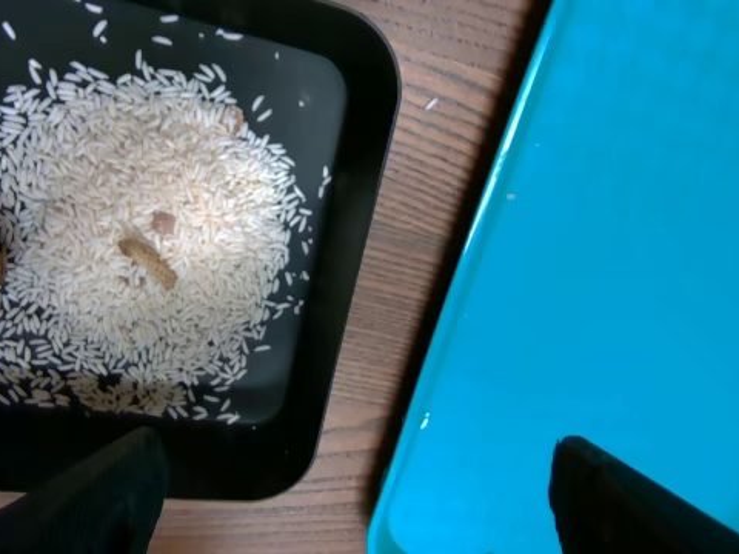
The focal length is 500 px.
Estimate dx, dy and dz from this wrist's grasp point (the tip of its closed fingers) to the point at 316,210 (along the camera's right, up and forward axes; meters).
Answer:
(-0.020, 0.062, 0.116)

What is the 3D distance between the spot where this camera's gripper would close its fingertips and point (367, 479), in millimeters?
186

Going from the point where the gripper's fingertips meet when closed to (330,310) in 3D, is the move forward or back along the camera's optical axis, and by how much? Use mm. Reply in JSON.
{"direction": "forward", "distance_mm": 111}

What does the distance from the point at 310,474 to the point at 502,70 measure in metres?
0.215

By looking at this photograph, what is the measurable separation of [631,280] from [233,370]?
0.206m

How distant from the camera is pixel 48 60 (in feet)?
0.569

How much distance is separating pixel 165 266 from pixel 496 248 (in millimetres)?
148

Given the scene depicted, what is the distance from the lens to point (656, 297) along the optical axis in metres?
0.269

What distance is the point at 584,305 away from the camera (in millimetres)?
260

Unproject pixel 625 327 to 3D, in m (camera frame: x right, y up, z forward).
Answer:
(0.137, -0.027, 0.270)

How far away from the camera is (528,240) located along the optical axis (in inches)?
9.51

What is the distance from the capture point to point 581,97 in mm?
228

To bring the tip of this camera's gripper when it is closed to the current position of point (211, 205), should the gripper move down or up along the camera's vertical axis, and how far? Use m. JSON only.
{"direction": "up", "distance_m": 0.062}

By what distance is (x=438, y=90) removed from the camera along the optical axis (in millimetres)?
212

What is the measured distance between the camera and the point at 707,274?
272 millimetres

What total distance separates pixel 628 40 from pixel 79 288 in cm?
25.9

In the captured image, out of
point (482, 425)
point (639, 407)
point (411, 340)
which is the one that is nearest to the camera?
point (411, 340)

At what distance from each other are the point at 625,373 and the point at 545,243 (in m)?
0.096

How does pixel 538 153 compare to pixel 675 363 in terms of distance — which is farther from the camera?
pixel 675 363

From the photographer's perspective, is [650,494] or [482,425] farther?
[482,425]

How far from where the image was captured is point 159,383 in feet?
0.715

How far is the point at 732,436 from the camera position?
312mm

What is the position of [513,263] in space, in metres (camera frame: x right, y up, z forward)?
(0.069, 0.006, 0.243)

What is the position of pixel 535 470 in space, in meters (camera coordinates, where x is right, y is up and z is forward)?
(0.094, -0.110, 0.284)

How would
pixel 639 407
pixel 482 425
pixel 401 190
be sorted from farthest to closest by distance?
pixel 639 407, pixel 482 425, pixel 401 190

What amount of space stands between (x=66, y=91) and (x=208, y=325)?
0.103 metres

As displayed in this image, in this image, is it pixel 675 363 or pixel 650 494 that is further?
pixel 675 363
